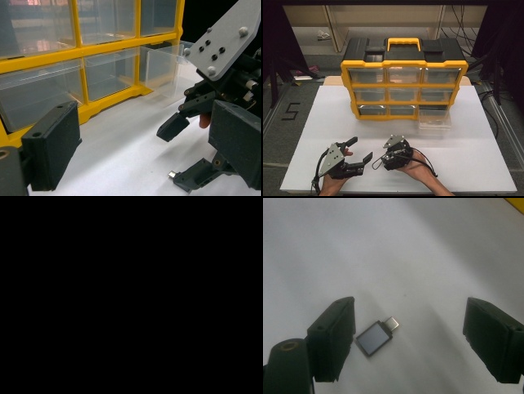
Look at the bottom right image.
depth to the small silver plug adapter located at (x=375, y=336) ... 10.8 cm
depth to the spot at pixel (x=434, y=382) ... 10.8 cm
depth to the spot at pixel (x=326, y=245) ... 13.7 cm
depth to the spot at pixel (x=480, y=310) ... 8.2 cm
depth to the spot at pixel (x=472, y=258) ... 14.2 cm
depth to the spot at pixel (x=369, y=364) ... 10.9 cm
